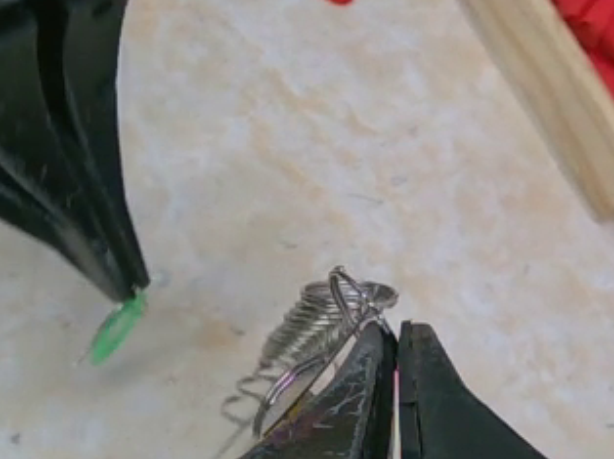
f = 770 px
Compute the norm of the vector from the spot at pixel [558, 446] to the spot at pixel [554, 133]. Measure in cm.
19.8

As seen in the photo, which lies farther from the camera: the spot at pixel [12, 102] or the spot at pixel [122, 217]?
spot at pixel [122, 217]

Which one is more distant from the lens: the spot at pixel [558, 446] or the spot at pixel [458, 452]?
spot at pixel [558, 446]

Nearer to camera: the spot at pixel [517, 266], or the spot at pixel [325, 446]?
spot at pixel [325, 446]

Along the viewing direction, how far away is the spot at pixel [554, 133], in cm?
47.7

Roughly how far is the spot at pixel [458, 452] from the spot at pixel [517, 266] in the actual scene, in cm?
36.9

